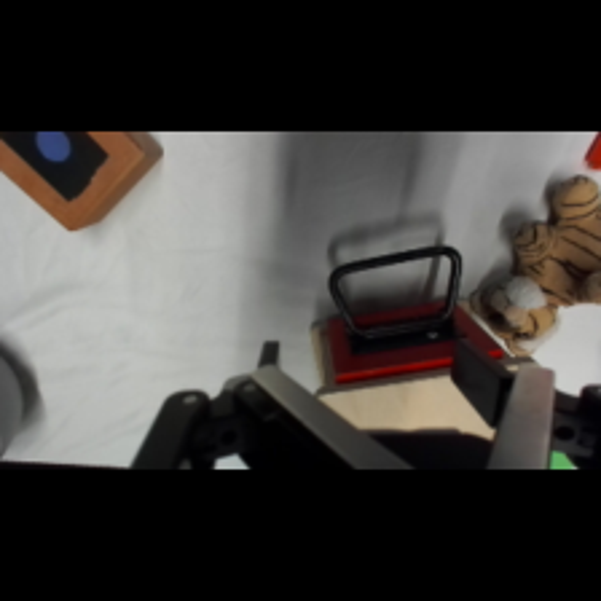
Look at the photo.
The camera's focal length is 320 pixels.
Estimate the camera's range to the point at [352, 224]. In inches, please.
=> 11.3 in.
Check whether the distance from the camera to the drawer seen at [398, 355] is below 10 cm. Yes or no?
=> No.
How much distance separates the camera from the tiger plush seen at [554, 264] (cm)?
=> 26.6 cm.
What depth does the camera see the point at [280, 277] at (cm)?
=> 30.6 cm.
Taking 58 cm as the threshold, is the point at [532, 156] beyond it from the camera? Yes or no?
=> No.
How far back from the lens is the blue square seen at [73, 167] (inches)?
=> 9.2 in.
